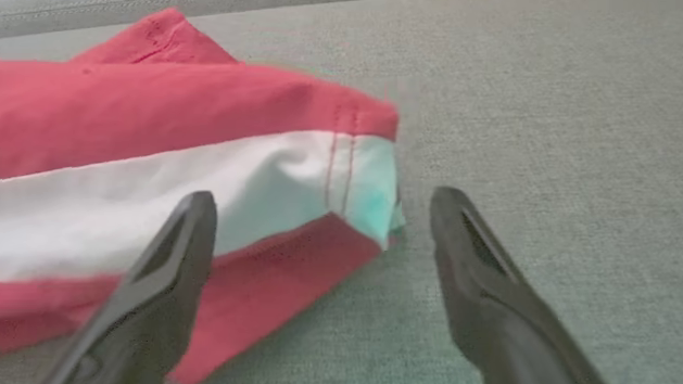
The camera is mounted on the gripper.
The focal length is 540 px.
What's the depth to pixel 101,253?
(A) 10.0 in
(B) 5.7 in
(B) 5.7 in
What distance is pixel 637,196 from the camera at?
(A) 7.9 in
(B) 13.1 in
(A) 7.9 in
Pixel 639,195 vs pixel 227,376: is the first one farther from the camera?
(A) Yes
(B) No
(A) Yes
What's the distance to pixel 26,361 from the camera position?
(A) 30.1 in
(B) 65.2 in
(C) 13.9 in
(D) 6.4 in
(D) 6.4 in
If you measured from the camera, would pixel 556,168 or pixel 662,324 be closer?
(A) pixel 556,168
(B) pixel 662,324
(B) pixel 662,324
